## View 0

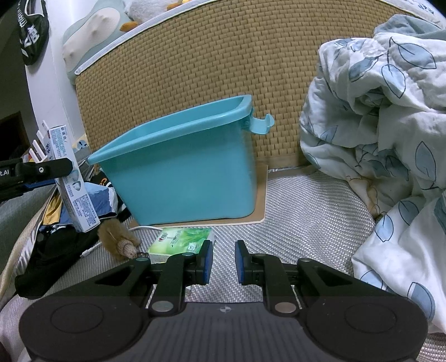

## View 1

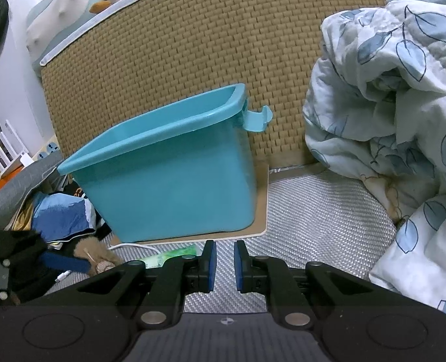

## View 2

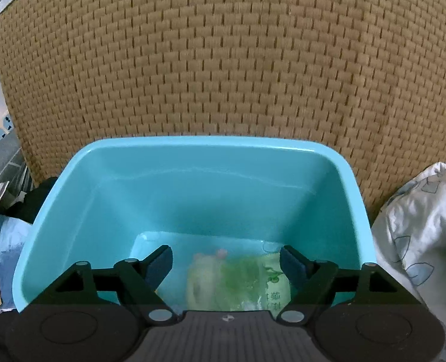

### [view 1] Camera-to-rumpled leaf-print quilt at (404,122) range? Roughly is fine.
Roughly 17 centimeters.

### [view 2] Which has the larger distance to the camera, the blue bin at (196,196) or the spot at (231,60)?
The blue bin at (196,196).

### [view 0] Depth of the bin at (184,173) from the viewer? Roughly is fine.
Roughly 27 centimeters.

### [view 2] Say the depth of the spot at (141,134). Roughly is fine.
Roughly 27 centimeters.

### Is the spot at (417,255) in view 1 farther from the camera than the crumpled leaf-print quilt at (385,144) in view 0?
No.

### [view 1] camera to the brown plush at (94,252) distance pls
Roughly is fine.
Roughly 27 centimeters.

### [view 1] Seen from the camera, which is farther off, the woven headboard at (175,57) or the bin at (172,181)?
The woven headboard.

